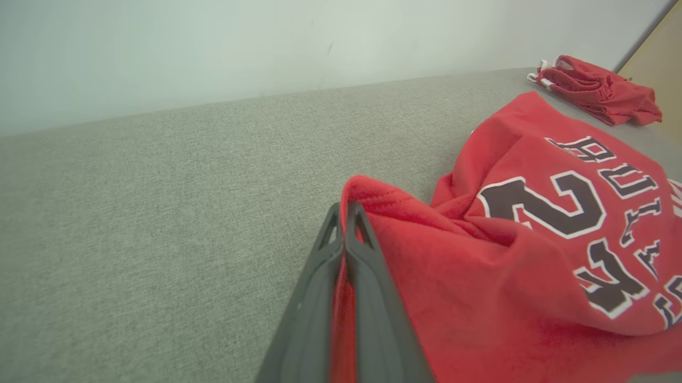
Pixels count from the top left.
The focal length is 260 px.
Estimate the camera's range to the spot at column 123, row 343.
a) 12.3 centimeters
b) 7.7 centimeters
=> a) 12.3 centimeters
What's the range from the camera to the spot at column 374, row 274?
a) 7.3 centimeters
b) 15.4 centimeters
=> a) 7.3 centimeters
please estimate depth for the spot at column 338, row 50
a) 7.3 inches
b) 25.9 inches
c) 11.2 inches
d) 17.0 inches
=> d) 17.0 inches
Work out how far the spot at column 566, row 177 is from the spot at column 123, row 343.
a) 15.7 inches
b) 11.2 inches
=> b) 11.2 inches
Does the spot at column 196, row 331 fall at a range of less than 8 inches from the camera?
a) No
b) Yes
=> b) Yes
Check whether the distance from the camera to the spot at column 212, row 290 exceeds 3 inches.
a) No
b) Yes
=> b) Yes
